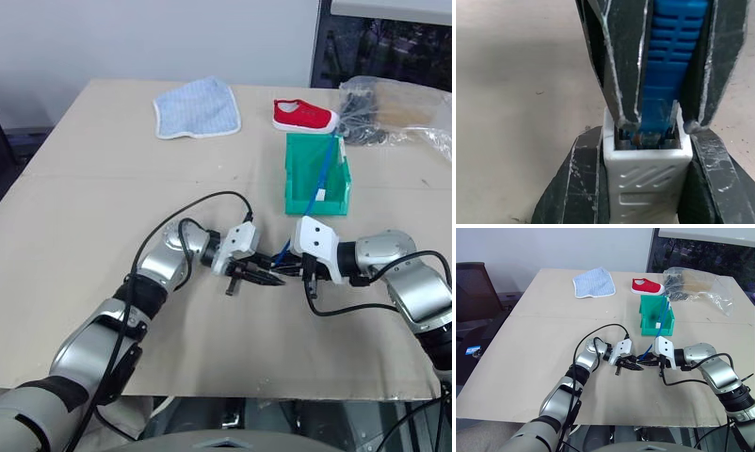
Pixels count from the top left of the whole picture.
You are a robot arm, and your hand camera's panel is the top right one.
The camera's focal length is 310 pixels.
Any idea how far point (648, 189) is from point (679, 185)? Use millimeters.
8 mm
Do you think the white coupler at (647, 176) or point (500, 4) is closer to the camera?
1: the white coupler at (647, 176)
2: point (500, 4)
1
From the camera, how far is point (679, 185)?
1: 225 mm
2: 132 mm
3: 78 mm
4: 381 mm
3
